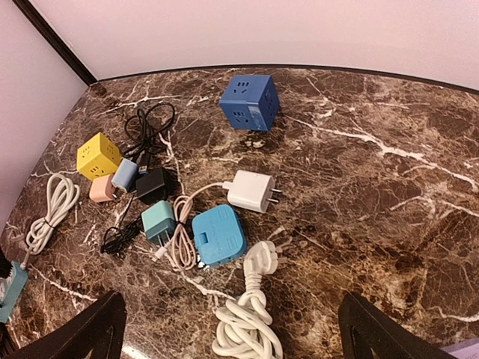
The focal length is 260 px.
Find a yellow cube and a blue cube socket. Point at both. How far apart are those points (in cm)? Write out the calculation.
Yellow cube: pixel (99, 157), depth ≈ 38.7 cm
Blue cube socket: pixel (250, 101), depth ≈ 31.4 cm
Difference in the image plane ≈ 25.1 cm
Depth difference = 38.7 - 31.4 = 7.3 cm
Straight-line distance = sqrt(difference in the image plane^2 + depth difference^2) = sqrt(25.1^2 + 7.3^2) = 26.1 cm
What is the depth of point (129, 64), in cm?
62.1
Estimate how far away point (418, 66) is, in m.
0.319
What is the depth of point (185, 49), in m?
0.507
